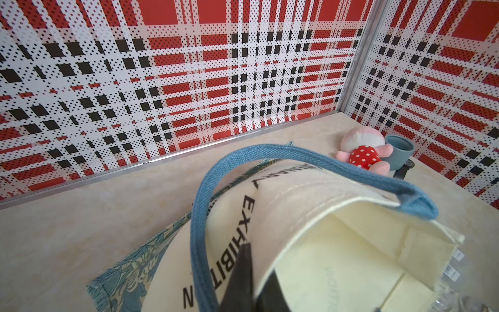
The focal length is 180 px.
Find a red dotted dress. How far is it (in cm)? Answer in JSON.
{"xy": [364, 157], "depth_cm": 46.4}
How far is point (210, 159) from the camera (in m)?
0.53
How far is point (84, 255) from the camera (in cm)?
33.4
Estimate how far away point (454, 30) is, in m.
0.46
